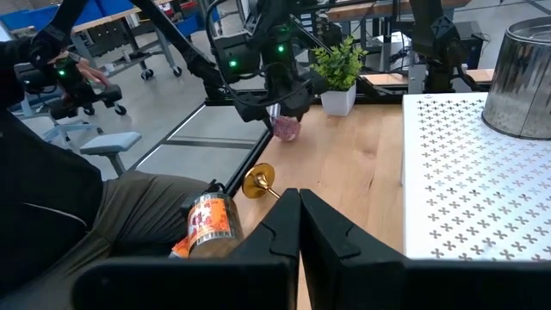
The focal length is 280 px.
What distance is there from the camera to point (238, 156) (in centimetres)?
209.2

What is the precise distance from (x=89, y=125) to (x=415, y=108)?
3332 millimetres

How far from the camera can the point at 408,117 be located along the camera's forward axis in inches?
12.87

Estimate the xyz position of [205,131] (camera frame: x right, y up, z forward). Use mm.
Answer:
(-625, 196, 2529)

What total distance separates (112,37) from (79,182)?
3463 mm

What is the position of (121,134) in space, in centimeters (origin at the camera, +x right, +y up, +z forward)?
(-55.9, 6.6, 101.8)

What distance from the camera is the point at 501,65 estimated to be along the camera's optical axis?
0.253 m

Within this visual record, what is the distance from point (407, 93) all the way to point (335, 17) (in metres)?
1.305

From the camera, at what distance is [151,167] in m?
2.223

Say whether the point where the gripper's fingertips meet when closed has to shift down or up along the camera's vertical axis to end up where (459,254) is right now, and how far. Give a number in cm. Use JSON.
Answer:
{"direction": "down", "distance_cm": 4.7}

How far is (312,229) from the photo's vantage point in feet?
0.264

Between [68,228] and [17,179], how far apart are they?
169 millimetres

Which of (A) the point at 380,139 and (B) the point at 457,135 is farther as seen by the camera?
(A) the point at 380,139

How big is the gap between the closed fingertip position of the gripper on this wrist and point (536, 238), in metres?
0.177

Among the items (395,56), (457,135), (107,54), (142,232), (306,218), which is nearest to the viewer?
(306,218)

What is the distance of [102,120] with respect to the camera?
3.224m

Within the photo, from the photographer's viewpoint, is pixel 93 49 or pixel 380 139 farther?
pixel 93 49

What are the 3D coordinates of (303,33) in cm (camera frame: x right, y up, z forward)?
(6.7, 27.7, 64.5)

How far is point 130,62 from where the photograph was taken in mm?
3572

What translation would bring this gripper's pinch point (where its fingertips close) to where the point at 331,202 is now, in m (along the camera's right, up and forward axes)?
(0.080, -0.061, 0.338)

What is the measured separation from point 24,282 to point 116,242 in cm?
23.2

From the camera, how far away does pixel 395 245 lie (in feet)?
1.194

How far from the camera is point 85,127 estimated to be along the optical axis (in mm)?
2870

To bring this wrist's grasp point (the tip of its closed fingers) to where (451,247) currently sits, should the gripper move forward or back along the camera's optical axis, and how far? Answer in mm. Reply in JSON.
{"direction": "forward", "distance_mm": 75}

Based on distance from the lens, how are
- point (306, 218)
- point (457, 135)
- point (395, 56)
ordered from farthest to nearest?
1. point (395, 56)
2. point (457, 135)
3. point (306, 218)

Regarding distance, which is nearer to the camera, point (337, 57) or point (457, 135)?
point (457, 135)

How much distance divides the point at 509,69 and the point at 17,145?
863 mm
